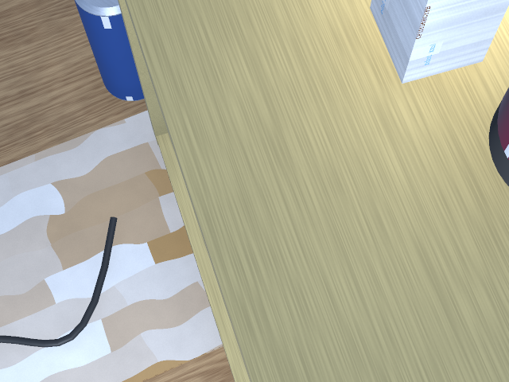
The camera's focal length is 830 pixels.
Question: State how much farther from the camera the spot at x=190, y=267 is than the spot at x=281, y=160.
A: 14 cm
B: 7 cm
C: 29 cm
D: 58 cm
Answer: C

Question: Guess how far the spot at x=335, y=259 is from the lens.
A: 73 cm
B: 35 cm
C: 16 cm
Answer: B

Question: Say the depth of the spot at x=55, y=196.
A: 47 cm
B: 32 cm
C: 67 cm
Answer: C

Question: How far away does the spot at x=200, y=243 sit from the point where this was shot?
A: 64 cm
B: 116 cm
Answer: A

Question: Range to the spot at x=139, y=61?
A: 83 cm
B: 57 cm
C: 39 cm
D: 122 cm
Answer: B

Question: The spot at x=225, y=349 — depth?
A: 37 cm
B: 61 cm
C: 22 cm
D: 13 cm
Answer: B

